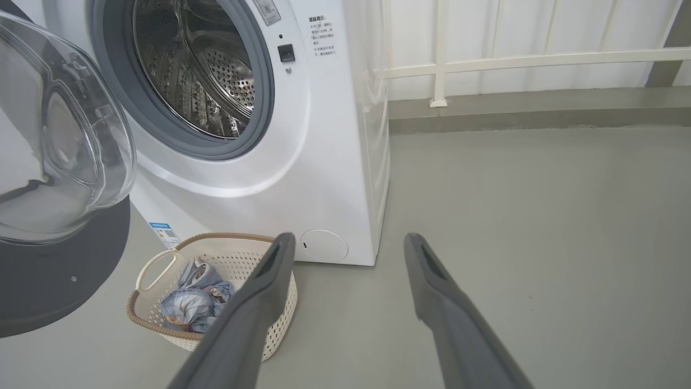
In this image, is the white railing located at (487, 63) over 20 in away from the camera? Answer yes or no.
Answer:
yes
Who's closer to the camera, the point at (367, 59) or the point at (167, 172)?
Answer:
the point at (367, 59)
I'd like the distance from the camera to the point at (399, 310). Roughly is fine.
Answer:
approximately 21 in
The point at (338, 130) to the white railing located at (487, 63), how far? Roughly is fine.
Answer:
approximately 37 in
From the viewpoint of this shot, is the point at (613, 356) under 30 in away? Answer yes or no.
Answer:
yes
